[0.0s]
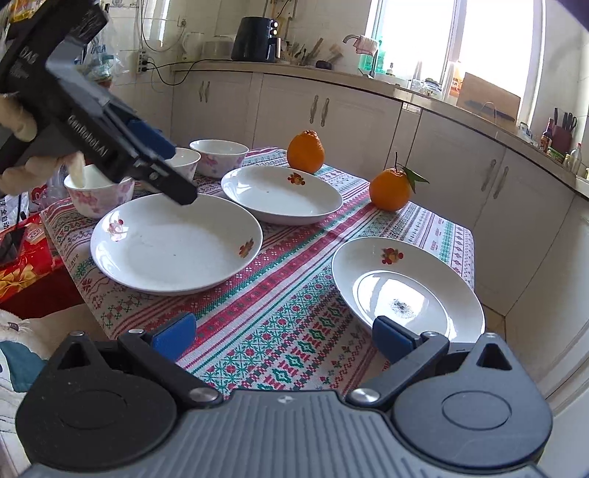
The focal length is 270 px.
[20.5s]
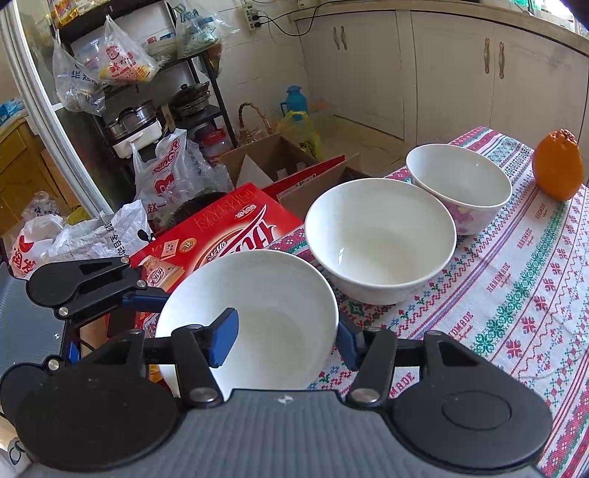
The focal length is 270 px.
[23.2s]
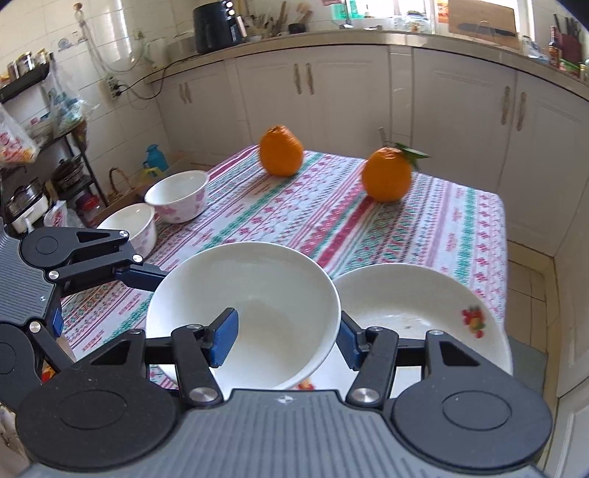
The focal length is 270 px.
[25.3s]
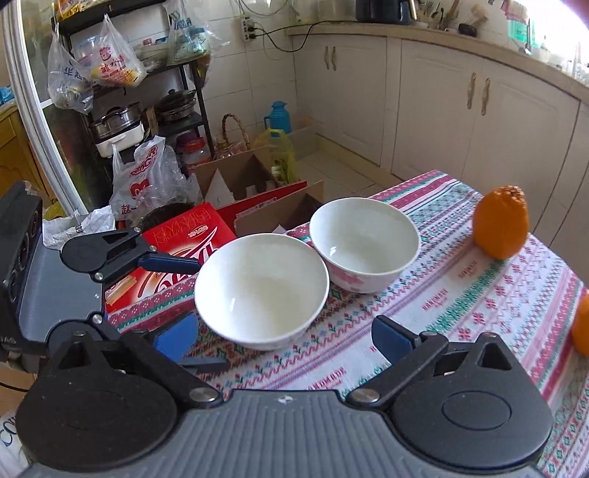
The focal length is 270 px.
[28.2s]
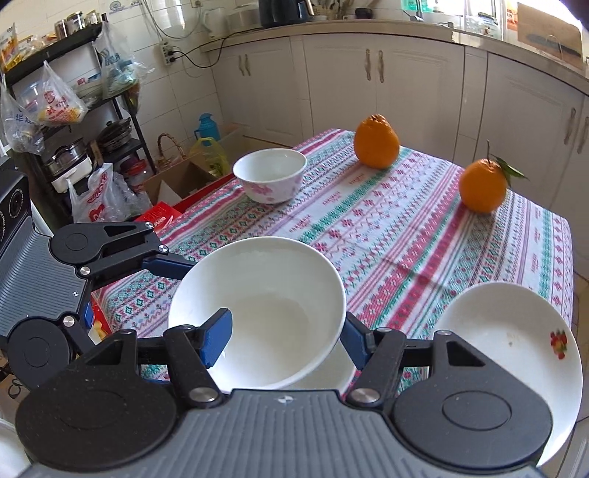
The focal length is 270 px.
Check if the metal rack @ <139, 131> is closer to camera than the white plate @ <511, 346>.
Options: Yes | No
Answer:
No
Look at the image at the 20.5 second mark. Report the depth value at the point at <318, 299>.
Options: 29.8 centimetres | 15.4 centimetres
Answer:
15.4 centimetres
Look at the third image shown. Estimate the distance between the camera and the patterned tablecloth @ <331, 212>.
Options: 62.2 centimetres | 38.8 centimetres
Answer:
38.8 centimetres
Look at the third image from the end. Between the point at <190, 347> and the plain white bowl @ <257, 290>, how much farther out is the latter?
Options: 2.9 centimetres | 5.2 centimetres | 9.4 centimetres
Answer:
9.4 centimetres
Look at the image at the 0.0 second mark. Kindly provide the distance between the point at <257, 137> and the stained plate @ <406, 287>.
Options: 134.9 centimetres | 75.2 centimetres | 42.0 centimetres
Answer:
134.9 centimetres
